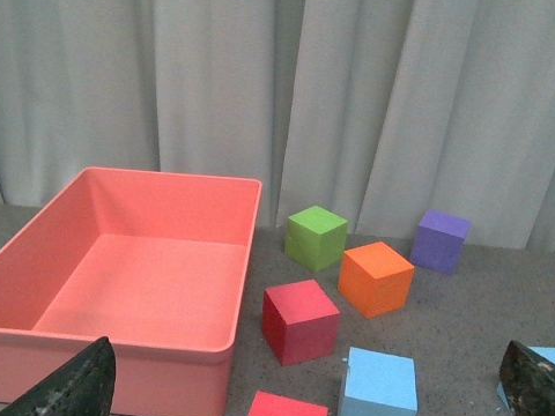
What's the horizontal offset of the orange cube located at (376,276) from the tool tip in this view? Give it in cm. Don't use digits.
Right by twelve centimetres.
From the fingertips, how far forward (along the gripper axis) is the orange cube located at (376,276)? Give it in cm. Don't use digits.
Thirty-eight centimetres.
